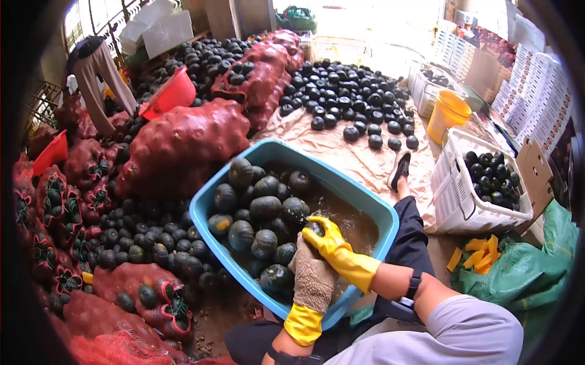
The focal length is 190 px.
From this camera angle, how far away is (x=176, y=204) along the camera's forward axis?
0.874 meters

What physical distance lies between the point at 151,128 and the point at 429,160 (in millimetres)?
1613

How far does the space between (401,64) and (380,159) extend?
3.945 ft

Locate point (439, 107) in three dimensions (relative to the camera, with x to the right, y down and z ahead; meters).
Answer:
(0.935, -0.481, 0.916)

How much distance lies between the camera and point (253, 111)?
112.7cm

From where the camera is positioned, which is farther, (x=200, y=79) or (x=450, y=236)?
(x=200, y=79)

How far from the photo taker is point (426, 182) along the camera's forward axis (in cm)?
89.9

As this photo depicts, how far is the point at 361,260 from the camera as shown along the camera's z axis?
14.39 inches

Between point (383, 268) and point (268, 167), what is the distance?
578 millimetres

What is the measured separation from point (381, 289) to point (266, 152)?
0.629m

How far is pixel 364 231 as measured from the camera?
58.1cm

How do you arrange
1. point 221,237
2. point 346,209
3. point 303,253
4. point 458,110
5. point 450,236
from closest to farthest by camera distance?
point 303,253
point 221,237
point 346,209
point 450,236
point 458,110

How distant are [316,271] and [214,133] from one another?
32.97 inches

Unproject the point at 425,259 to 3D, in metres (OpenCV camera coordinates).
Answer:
(0.414, 0.262, 0.465)

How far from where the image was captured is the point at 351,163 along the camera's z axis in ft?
3.355

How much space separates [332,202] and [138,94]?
2576 millimetres

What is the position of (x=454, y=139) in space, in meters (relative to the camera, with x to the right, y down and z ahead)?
(0.730, -0.186, 0.640)

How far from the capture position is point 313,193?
2.244 feet

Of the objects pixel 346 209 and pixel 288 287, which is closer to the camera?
pixel 288 287

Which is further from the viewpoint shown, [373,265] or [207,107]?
[207,107]

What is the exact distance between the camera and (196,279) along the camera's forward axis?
56.9 cm

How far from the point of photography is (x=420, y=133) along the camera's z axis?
3.644ft

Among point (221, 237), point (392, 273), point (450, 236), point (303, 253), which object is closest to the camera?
point (392, 273)
